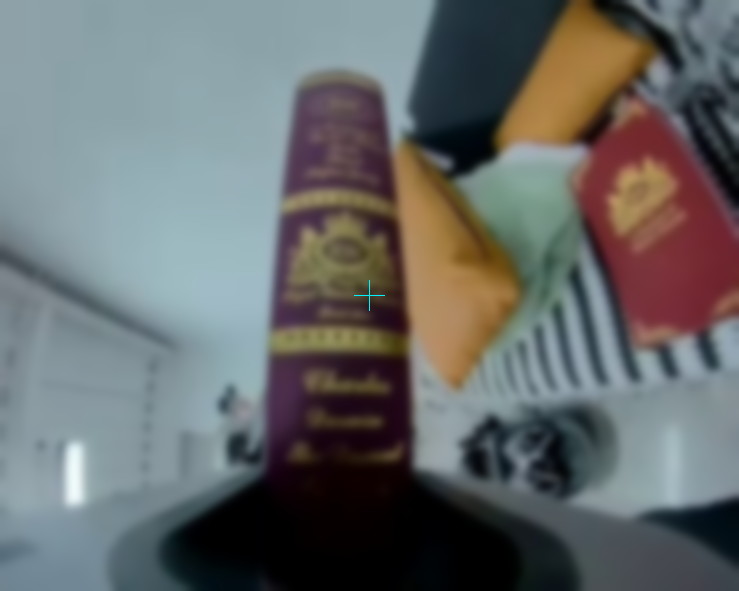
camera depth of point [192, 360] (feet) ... 10
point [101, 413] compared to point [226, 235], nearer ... point [226, 235]
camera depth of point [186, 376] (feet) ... 10
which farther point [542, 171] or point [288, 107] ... point [288, 107]
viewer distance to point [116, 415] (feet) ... 7
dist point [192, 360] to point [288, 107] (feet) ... 11
